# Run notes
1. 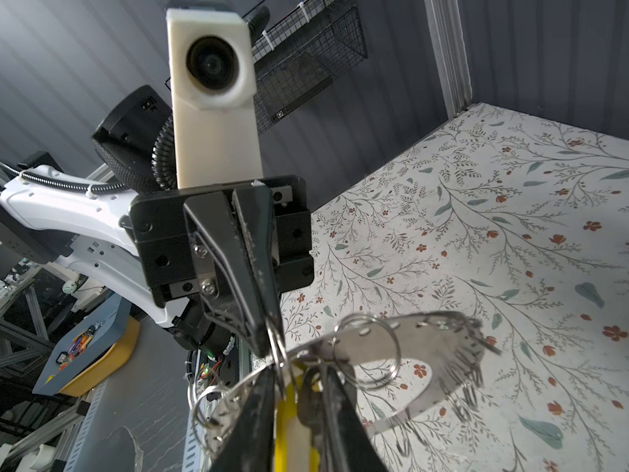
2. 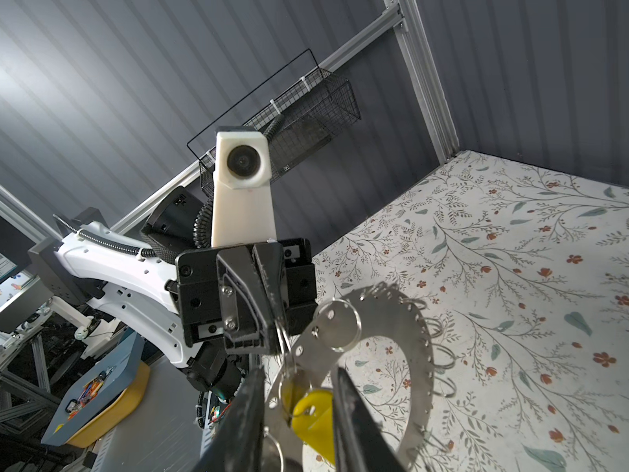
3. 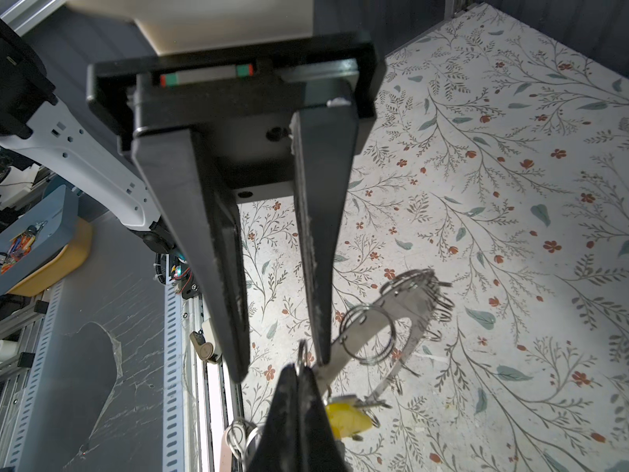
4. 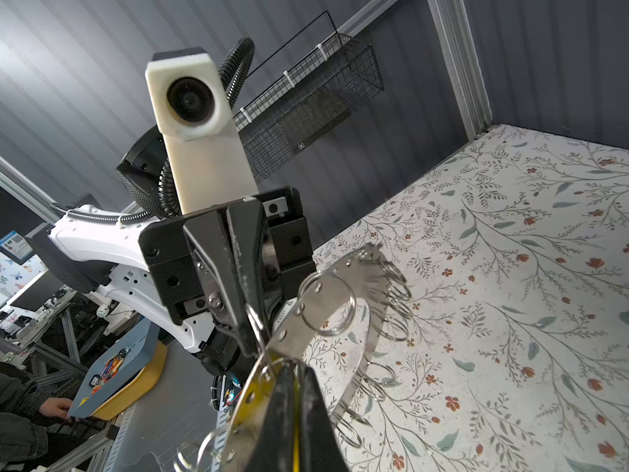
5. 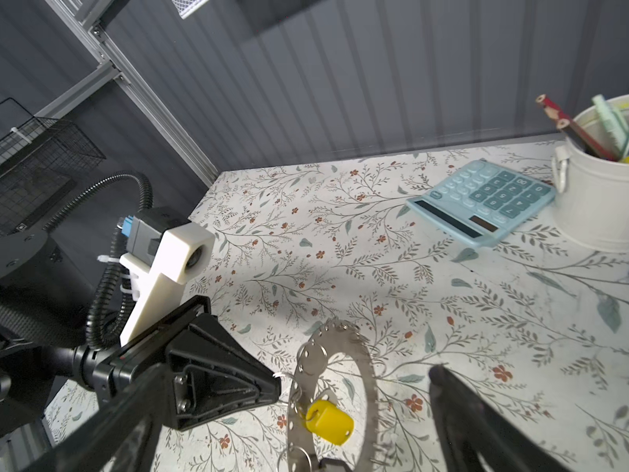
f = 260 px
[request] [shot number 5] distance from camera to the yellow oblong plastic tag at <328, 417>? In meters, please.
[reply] 0.188 meters
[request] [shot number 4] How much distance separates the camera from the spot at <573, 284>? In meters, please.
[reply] 0.371 meters
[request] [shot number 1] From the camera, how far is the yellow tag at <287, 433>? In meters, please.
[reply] 0.078 meters
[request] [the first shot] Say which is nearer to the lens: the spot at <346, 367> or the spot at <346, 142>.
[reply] the spot at <346, 367>
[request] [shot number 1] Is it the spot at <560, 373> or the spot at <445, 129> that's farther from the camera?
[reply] the spot at <445, 129>
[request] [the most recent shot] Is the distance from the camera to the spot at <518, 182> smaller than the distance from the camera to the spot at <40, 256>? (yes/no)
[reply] no
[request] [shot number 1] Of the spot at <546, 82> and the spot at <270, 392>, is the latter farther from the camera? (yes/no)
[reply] no
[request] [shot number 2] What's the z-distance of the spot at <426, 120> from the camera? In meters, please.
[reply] 0.778 meters
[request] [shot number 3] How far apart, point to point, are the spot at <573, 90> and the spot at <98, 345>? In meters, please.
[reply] 0.967 meters
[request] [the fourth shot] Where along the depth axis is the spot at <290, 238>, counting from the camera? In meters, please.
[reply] 0.177 meters
